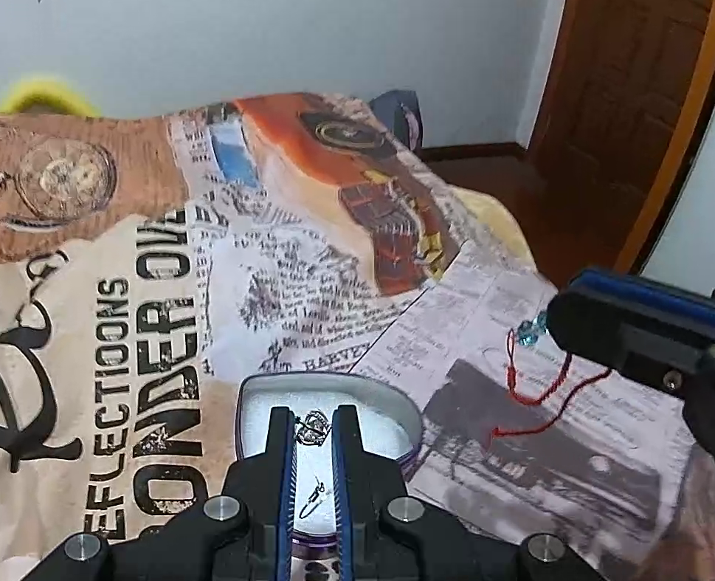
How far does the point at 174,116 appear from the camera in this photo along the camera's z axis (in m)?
0.736

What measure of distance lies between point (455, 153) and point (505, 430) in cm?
188.7

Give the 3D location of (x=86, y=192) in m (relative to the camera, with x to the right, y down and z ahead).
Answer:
(-0.303, -0.115, 0.440)

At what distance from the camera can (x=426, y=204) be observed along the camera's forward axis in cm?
50.8

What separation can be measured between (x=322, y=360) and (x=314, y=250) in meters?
0.114

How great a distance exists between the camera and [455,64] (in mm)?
1640

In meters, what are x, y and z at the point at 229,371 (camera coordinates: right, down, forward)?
(-0.074, 0.047, 0.254)

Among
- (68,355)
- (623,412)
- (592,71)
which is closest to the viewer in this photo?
(68,355)

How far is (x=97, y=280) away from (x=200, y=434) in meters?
0.142

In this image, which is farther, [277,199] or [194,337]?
[277,199]

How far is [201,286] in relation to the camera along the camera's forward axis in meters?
0.306

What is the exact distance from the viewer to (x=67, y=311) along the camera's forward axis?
0.257m

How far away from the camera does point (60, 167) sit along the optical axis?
434 millimetres

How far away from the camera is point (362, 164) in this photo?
2.016 feet

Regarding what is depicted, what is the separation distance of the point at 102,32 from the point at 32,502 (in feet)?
4.078

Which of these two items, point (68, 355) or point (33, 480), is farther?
point (68, 355)

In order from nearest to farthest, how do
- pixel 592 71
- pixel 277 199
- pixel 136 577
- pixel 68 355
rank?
pixel 136 577 → pixel 68 355 → pixel 277 199 → pixel 592 71

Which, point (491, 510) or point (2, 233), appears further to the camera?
point (2, 233)

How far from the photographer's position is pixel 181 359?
0.843 ft

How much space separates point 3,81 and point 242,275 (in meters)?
1.166

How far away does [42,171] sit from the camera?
418mm

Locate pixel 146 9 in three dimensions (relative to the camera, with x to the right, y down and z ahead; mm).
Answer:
(-555, -782, 970)

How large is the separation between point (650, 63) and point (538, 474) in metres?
1.816
